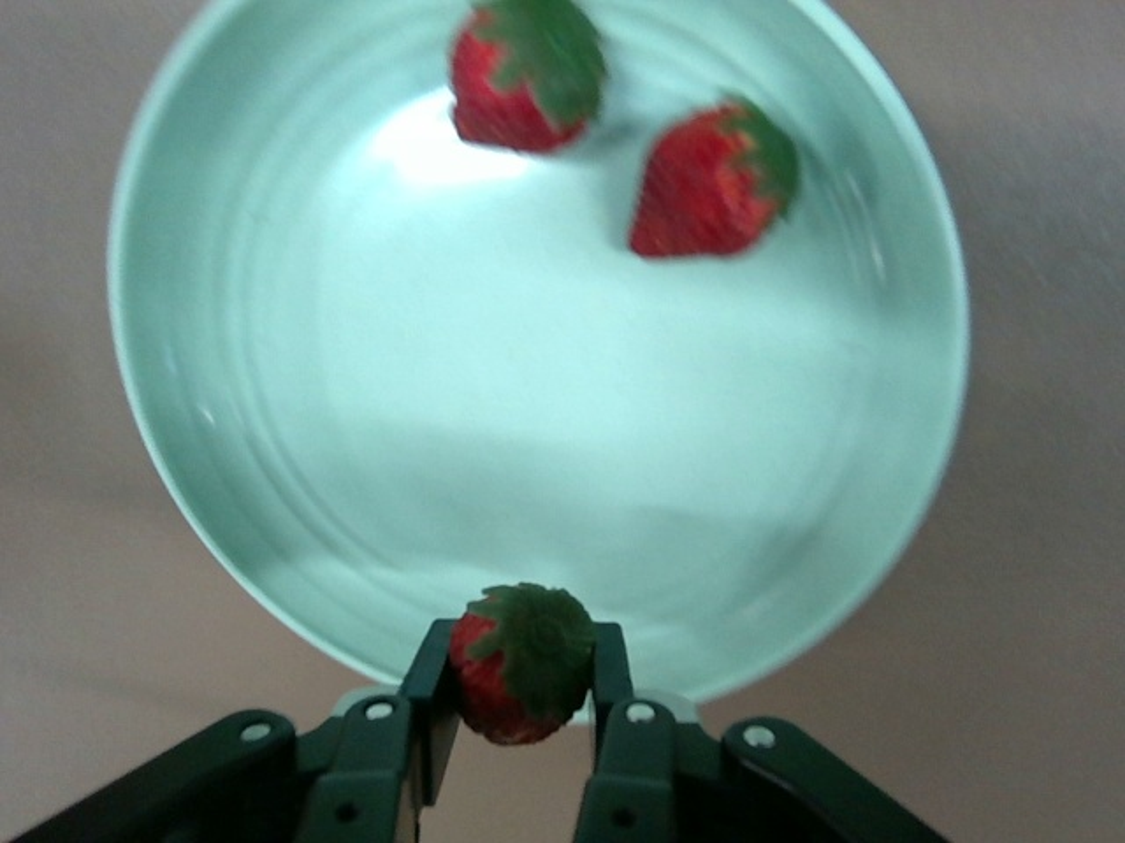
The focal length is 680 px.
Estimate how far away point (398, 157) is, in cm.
15.9
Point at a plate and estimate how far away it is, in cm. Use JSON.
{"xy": [528, 404], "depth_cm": 18.0}
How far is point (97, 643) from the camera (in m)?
0.244
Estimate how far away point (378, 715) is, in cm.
11.6
